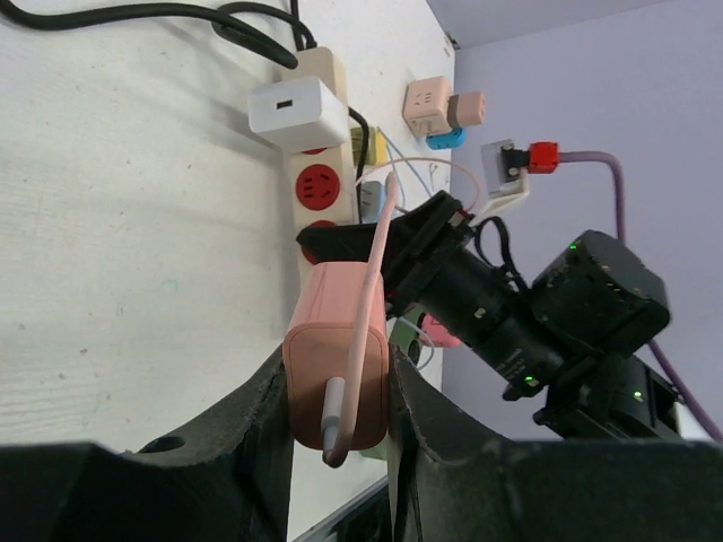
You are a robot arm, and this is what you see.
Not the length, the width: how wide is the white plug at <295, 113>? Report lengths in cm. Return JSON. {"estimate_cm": 7.0}
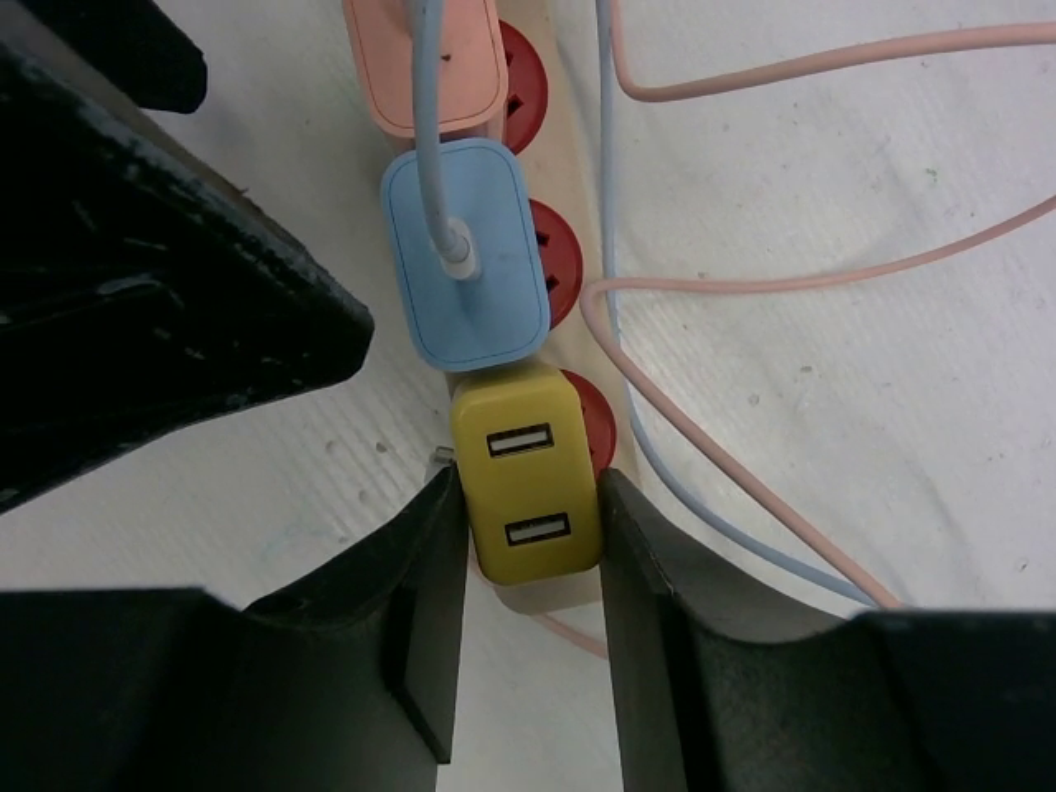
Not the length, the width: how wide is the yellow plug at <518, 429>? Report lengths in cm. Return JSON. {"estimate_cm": 2.5}
